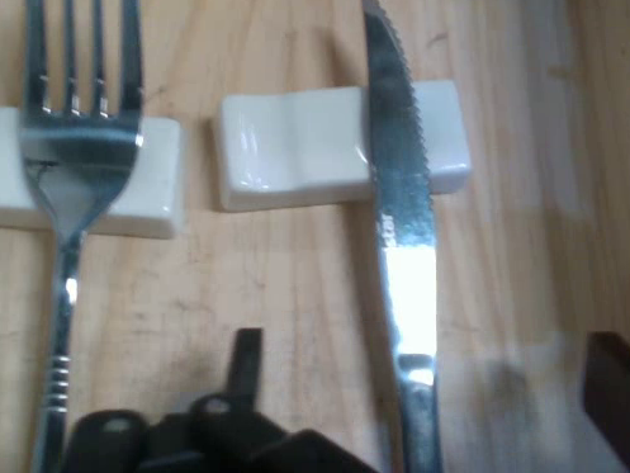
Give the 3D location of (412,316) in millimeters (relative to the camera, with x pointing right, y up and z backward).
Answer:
(28, -23, -221)

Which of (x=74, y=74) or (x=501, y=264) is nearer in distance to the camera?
(x=74, y=74)

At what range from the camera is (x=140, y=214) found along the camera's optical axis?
213mm

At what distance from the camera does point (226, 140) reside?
0.223 meters

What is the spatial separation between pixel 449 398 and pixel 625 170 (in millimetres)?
86

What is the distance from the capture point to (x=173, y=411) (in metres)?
0.213

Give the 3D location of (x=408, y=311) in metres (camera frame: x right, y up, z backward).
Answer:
(0.027, -0.021, -0.221)

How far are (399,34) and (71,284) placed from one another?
0.135 metres

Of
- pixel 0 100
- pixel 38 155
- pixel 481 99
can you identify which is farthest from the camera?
pixel 481 99

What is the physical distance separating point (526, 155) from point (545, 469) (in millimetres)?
96

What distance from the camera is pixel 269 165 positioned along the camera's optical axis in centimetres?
22.2

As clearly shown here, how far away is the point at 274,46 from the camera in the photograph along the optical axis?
0.823 feet

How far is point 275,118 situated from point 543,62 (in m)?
0.097

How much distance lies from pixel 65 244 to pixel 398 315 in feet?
0.311

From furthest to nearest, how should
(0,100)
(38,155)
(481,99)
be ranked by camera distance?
(481,99), (0,100), (38,155)

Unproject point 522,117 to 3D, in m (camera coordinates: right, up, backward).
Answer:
(0.068, 0.039, -0.254)

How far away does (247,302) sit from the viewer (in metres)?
0.225

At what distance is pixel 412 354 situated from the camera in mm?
218

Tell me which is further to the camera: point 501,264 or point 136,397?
point 501,264

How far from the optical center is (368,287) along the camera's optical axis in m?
0.231

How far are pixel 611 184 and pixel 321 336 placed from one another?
0.335 ft

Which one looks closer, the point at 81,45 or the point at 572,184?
the point at 81,45

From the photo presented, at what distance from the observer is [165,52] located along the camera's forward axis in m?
0.245
